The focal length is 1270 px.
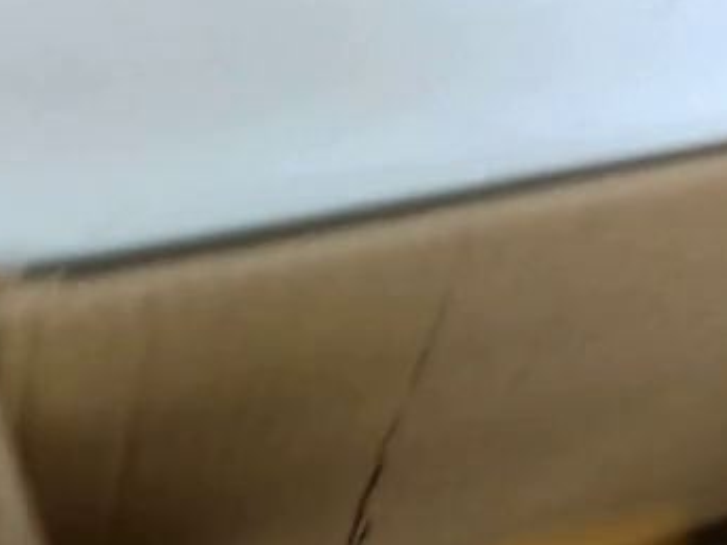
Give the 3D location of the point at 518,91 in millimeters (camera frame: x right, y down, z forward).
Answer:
(26, -30, 221)

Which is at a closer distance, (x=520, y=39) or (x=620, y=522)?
(x=520, y=39)

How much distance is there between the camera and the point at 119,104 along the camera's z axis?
18.5 centimetres

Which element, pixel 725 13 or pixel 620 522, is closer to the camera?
pixel 725 13

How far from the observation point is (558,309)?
244 mm

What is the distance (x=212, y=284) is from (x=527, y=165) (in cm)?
7.1

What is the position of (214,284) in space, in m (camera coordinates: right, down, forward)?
(-0.023, 0.002, 0.195)

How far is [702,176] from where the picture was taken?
0.236 metres

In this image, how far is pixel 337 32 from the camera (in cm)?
19.3

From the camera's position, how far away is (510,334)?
0.245 m

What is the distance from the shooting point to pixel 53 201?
0.635 feet

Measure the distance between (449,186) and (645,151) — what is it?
0.043 metres

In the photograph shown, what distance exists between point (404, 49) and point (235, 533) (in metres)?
0.108

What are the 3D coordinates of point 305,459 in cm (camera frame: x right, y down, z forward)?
(-1.1, 3.6, 24.6)

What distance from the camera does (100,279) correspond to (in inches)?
7.42

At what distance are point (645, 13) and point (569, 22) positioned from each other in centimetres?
1.5

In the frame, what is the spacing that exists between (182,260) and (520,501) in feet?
0.460

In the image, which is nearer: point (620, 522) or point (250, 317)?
point (250, 317)

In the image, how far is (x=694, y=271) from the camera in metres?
0.257

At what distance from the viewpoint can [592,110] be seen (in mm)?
235
